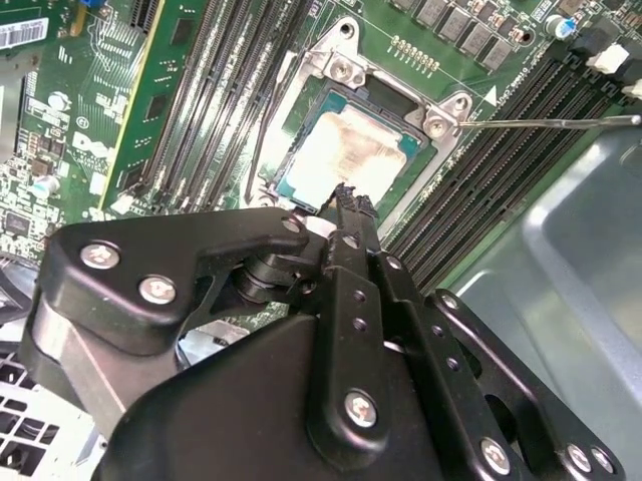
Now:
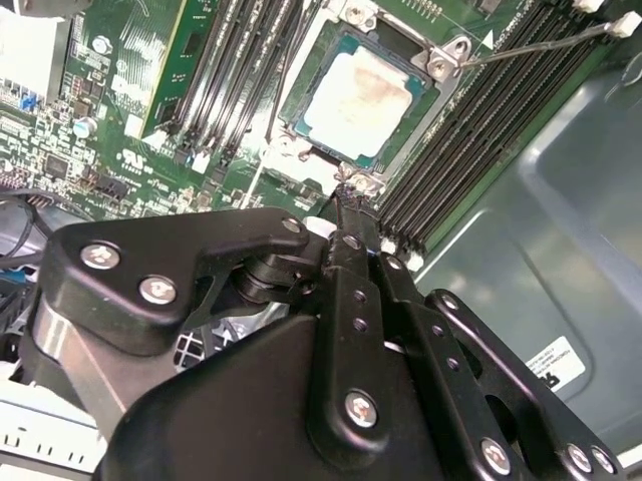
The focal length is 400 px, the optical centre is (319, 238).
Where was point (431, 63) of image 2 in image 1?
[428, 122]
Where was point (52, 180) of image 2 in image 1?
[14, 238]
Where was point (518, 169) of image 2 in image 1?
[522, 228]
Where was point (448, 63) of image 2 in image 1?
[447, 122]
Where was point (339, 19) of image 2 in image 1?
[323, 75]
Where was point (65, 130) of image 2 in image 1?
[24, 188]
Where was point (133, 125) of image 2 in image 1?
[99, 183]
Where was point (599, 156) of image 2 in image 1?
[615, 231]
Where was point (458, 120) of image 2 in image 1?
[458, 180]
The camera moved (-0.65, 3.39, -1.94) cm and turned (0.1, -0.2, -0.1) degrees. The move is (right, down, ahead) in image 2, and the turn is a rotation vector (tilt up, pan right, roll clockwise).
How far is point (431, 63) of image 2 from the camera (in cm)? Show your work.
In image 1: (428, 122)
Lens distortion: small
Without the rotation = (428, 122) rotated by (-0.1, 0.2, 0.1) degrees = (430, 123)
Parallax in y = 123 - 63 = 60 px
Pixels from centre = 123 - 238 = -115 px
Depth = (focal length · move down - pixels from centre · move ahead) / parallax = (400 · 3.39 - (-115) · (-1.94)) / 60 = (1356 - 223.1) / 60 = 1132.9 / 60 = 18.9 cm
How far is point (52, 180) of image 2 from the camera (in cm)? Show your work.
In image 1: (14, 238)
Lens distortion: small
Without the rotation = (14, 238) rotated by (-0.1, 0.2, 0.1) degrees = (16, 238)
Parallax in y = 238 - 180 = 58 px
Pixels from centre = 238 - 238 = 0 px
Depth = (focal length · move down - pixels from centre · move ahead) / parallax = (400 · 3.39 - 0 · (-1.94)) / 58 = (1356 - 0) / 58 = 1356 / 58 = 23.4 cm
